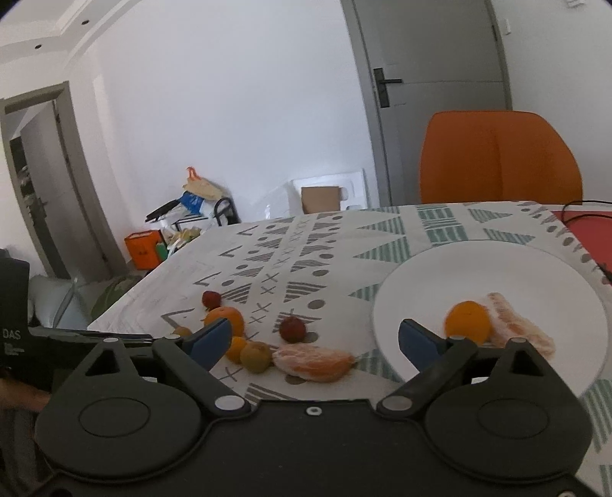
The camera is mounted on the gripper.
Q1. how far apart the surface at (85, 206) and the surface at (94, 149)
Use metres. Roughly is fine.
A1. My estimate is 0.5 m.

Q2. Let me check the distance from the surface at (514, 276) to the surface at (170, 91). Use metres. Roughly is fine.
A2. Just about 2.2 m.

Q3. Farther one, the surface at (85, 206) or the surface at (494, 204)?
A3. Farther: the surface at (85, 206)

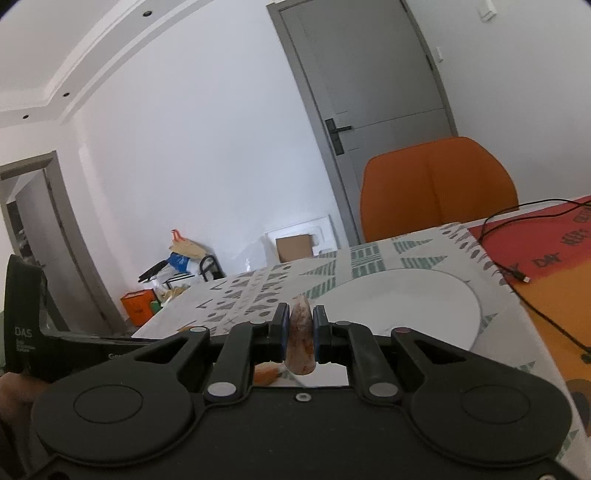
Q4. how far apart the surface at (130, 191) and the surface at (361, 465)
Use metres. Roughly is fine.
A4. My estimate is 2.5 m.

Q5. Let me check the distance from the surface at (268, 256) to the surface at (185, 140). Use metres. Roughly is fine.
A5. Just about 1.0 m.

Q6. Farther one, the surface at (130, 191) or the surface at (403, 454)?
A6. Farther: the surface at (130, 191)

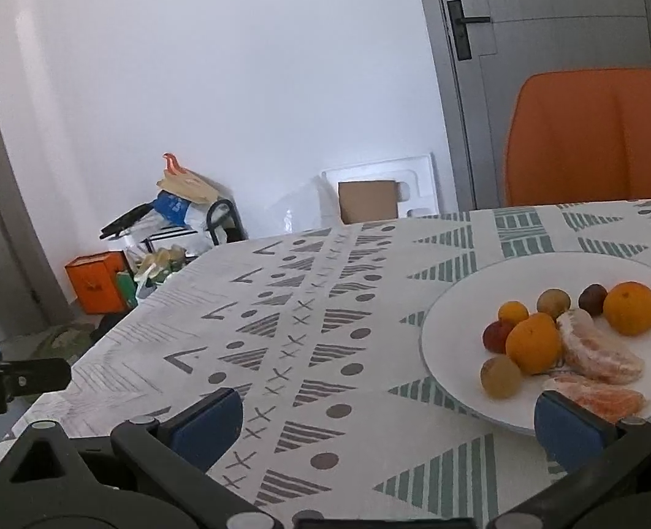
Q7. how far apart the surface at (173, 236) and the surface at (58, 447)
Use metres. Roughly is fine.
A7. My estimate is 2.1 m.

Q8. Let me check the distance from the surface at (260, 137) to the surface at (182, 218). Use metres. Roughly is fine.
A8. Just about 0.5 m.

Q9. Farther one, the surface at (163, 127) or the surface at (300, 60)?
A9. Farther: the surface at (163, 127)

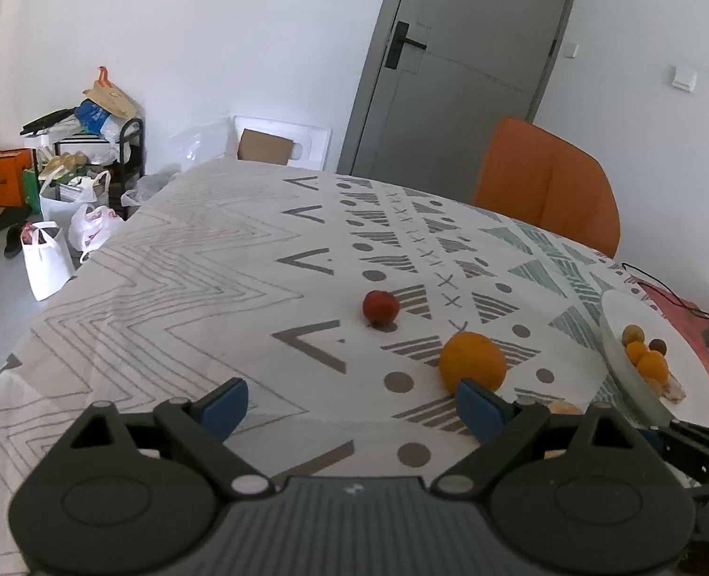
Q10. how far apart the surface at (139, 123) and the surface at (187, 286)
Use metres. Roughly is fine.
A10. My estimate is 1.6 m.

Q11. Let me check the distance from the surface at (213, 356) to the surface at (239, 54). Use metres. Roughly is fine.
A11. Just about 1.5 m.

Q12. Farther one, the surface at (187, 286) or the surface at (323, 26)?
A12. Farther: the surface at (323, 26)

